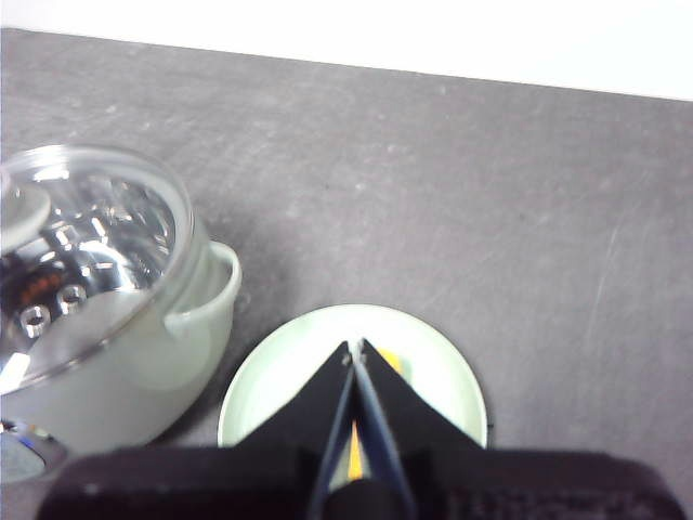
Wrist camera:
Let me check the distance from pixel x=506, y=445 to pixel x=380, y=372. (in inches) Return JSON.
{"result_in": 12.4}
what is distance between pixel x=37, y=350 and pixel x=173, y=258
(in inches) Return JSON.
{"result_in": 7.0}
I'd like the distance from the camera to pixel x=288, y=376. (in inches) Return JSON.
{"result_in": 16.5}
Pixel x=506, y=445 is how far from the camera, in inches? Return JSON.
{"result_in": 14.9}
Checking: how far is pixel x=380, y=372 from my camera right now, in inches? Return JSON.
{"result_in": 4.3}
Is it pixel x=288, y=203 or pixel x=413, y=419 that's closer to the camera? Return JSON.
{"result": "pixel x=413, y=419"}
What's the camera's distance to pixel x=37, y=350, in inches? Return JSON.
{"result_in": 16.3}
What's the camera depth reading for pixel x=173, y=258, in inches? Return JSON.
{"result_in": 13.3}
